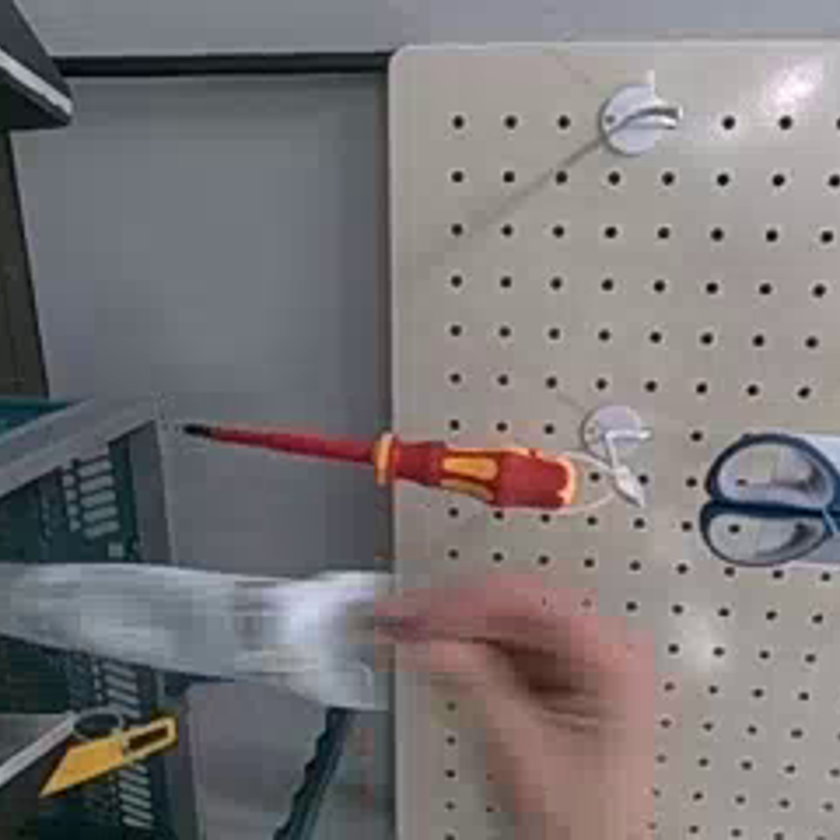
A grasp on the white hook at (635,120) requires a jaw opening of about 1.4 inches.
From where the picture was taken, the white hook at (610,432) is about 17.7 inches away.
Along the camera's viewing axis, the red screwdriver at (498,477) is 14.9 inches out.
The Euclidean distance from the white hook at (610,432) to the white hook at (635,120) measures 6.8 inches.
